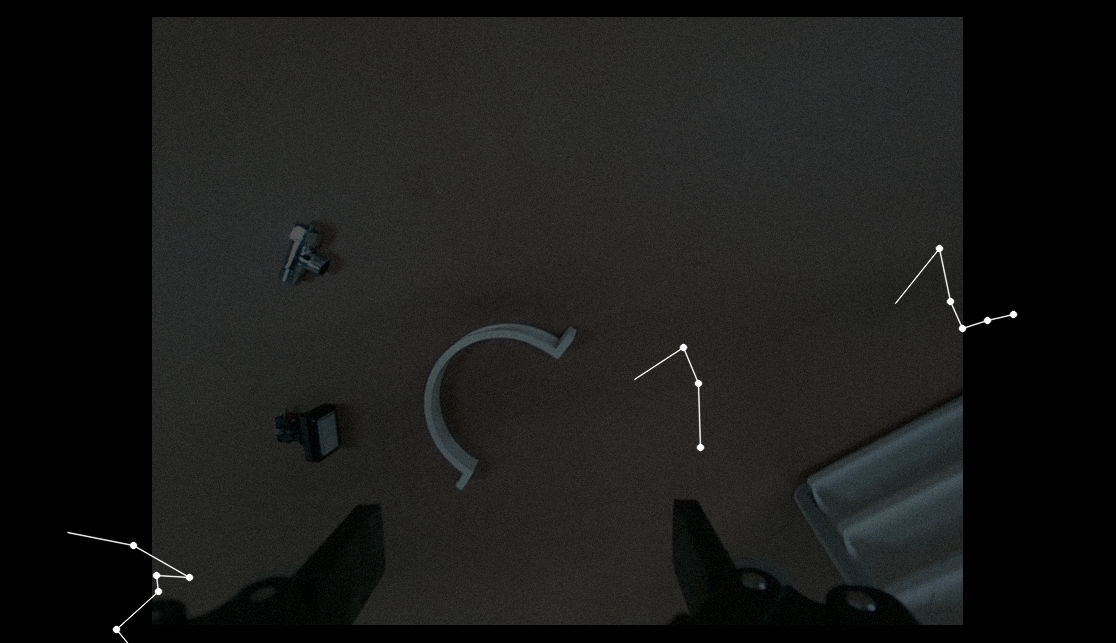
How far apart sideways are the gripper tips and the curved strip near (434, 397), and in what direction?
Left: 4.5 inches
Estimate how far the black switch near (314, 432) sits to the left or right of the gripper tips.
Left: 9.1 inches
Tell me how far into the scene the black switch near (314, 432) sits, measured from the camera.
~18.8 inches
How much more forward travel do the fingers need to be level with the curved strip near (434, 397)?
~12.2 inches
